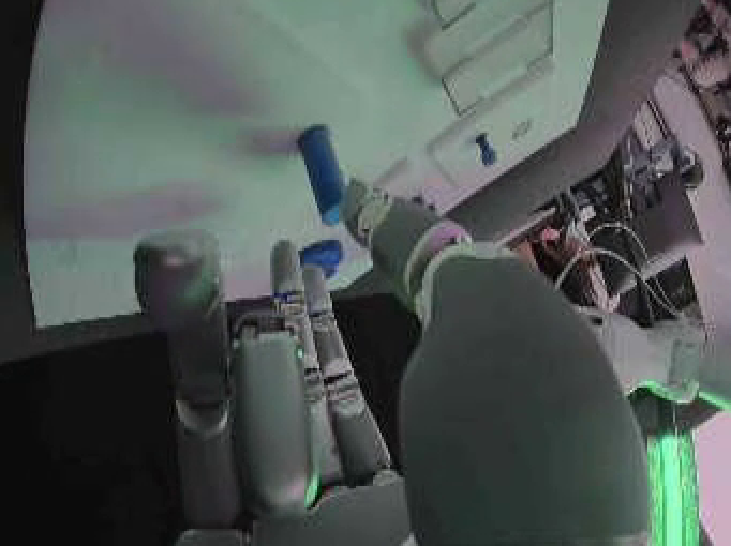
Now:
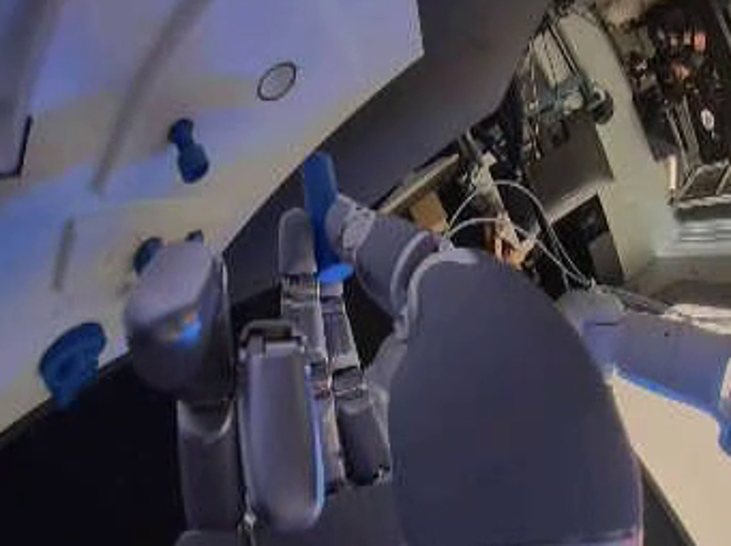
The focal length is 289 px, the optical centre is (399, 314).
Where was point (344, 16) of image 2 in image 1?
[555, 99]
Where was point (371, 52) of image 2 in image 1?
[555, 119]
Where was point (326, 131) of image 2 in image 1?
[512, 162]
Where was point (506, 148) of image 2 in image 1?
[608, 202]
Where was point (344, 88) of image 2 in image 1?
[535, 137]
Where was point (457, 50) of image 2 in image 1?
[591, 121]
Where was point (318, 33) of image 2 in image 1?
[542, 105]
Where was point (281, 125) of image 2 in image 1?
[503, 150]
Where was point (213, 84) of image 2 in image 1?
[501, 117]
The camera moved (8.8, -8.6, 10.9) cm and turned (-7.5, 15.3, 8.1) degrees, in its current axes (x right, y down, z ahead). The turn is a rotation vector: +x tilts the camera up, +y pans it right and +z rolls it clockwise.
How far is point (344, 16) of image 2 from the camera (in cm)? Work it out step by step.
In image 1: (555, 99)
Lens distortion: too large to triangulate
Estimated depth ≈ 11.4 cm
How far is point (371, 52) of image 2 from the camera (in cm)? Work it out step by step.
In image 1: (555, 119)
Lens distortion: too large to triangulate
Estimated depth ≈ 15.8 cm
